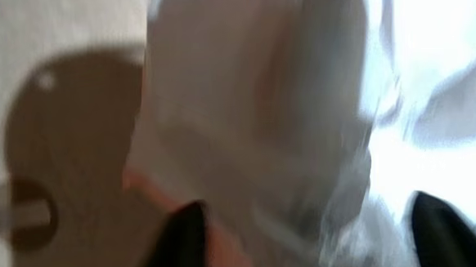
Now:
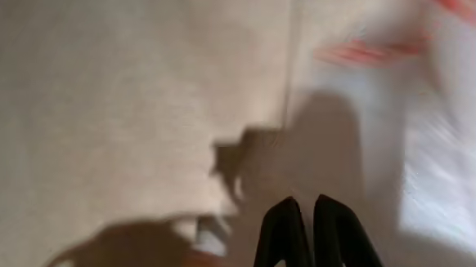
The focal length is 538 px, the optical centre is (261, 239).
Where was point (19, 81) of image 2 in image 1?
out of view
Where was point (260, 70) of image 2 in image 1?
out of view
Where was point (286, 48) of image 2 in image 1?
out of view
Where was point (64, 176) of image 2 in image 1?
out of view
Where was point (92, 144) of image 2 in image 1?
out of view
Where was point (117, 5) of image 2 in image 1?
out of view
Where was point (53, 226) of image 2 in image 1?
[18, 24]
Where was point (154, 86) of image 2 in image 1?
out of view
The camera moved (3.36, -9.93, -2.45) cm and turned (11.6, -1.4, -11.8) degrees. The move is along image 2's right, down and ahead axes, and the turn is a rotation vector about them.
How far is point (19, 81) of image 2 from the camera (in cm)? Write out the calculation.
In image 1: out of view, so can't triangulate
Depth by eye: about 46.5 cm
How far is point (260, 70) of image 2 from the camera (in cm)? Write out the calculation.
In image 1: out of view, so can't triangulate
Depth by eye: about 43.2 cm
